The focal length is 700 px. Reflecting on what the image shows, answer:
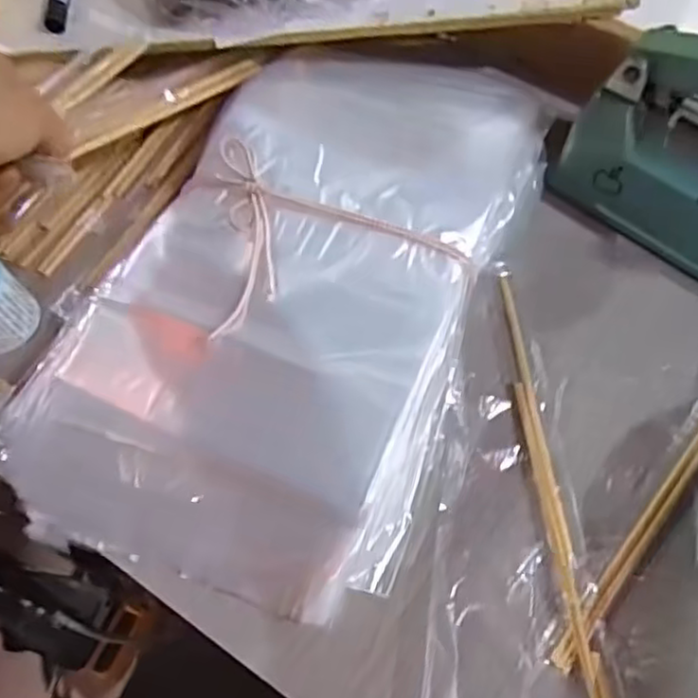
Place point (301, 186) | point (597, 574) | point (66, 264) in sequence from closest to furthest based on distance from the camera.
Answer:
point (597, 574), point (301, 186), point (66, 264)

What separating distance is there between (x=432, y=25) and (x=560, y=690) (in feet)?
1.501

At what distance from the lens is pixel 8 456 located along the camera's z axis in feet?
1.462

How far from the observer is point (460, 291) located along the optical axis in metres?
0.444

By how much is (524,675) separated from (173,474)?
231mm

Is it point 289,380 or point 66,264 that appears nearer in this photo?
point 289,380

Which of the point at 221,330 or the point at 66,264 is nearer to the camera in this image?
the point at 221,330

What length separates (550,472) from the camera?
0.420m

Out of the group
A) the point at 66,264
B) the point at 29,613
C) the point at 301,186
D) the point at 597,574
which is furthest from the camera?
the point at 29,613

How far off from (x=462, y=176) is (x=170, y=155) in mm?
234

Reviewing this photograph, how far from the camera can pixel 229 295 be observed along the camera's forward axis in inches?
17.40

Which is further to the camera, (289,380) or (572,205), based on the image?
(572,205)

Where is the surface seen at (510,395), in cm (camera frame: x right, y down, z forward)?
(10.7, 3.1, 45.4)

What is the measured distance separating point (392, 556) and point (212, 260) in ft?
0.713

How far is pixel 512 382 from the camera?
457mm

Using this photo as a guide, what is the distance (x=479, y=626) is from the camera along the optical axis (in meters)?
0.385

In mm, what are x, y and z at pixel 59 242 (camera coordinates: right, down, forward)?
(-212, -76, 536)

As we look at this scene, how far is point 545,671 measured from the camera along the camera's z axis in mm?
371

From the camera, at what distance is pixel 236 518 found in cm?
40.2

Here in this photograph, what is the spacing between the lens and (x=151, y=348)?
1.417 feet

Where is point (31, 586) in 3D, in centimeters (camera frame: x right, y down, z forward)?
(-31.2, 23.6, 69.2)

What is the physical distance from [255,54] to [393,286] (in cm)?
23.2

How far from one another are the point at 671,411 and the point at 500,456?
0.388 feet
